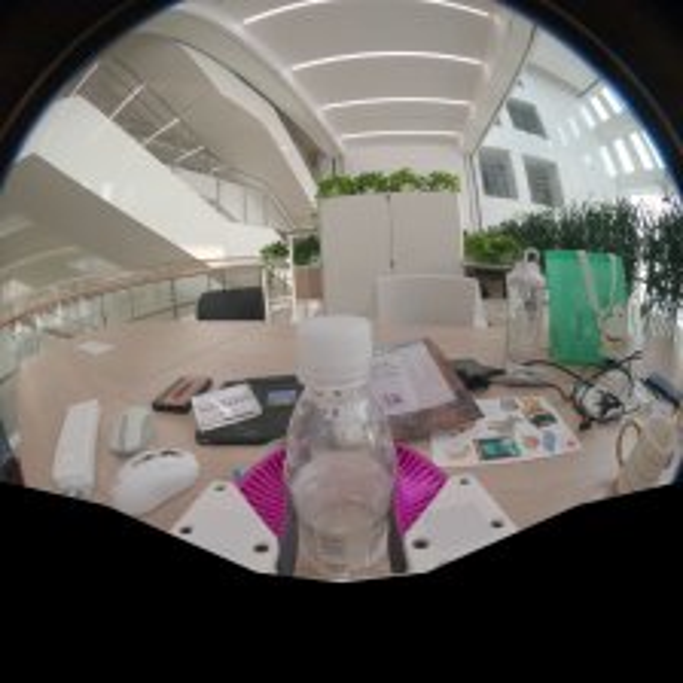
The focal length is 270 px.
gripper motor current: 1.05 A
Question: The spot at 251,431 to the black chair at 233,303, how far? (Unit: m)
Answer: 1.2 metres

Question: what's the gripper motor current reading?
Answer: The gripper motor current is 1.05 A.

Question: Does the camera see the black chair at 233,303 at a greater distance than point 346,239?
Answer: nope

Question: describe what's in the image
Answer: A gripper holds a clear plastic bottle over a wooden table with computer mice, cables, papers, a bag and a mug, in a bright modern building with plants.

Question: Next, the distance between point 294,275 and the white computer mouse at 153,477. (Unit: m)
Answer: 2.9 metres

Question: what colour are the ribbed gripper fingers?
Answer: Magenta

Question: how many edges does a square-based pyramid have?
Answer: A square-based pyramid has eight edges.

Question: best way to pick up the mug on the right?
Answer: Gently, by its handle

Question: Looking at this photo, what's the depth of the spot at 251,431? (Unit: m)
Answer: 0.3 metres

